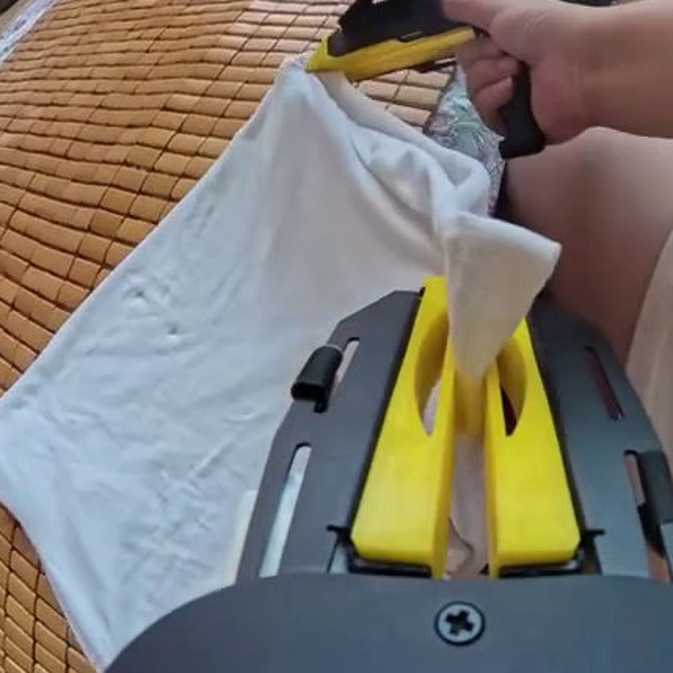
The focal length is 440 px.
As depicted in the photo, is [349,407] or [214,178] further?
[214,178]

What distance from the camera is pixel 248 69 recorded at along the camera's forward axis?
38.2 centimetres

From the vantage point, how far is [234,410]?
28.7 centimetres

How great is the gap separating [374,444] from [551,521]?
33 millimetres

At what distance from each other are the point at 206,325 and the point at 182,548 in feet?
0.473

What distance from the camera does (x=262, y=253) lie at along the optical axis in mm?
305

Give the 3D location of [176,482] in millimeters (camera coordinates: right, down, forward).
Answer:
(-106, 93, 280)

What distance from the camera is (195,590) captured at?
0.262 metres

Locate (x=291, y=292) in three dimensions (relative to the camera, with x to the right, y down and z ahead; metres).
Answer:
(-0.031, -0.029, 0.300)

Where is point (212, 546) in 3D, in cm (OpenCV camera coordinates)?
(-8.4, 13.1, 26.9)

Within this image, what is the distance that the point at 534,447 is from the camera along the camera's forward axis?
7.2 centimetres

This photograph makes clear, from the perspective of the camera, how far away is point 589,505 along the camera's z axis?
0.060m

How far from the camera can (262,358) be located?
0.292m

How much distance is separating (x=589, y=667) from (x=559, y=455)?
1.46 inches

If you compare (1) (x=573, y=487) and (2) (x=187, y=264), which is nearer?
(1) (x=573, y=487)

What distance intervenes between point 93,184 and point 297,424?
41.0cm

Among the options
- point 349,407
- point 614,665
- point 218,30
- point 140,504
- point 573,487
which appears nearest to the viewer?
point 614,665

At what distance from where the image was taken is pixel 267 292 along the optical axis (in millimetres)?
301

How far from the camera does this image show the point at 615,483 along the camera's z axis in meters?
0.061

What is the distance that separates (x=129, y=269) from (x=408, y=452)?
31.5 cm

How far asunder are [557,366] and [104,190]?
41.8 centimetres

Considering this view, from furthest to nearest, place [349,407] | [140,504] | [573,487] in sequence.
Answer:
[140,504] → [349,407] → [573,487]

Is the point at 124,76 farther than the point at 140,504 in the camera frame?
Yes
